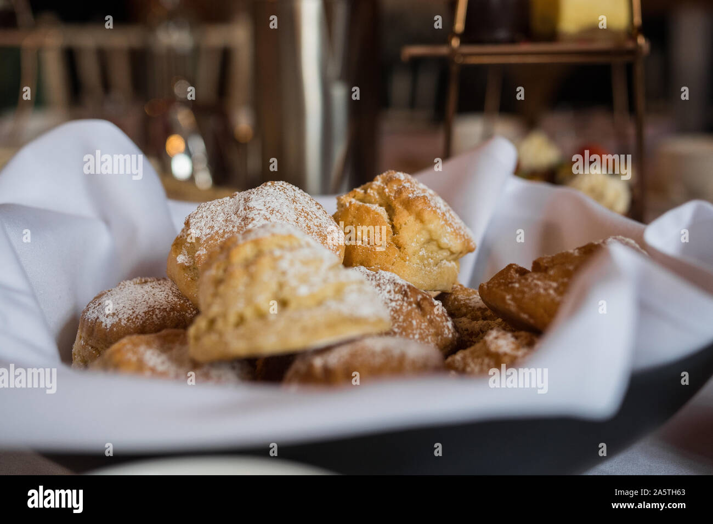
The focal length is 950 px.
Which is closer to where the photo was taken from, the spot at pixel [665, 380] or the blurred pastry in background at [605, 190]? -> the spot at pixel [665, 380]
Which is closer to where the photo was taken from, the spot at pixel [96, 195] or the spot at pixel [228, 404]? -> the spot at pixel [228, 404]
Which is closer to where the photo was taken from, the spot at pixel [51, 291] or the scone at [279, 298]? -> the scone at [279, 298]
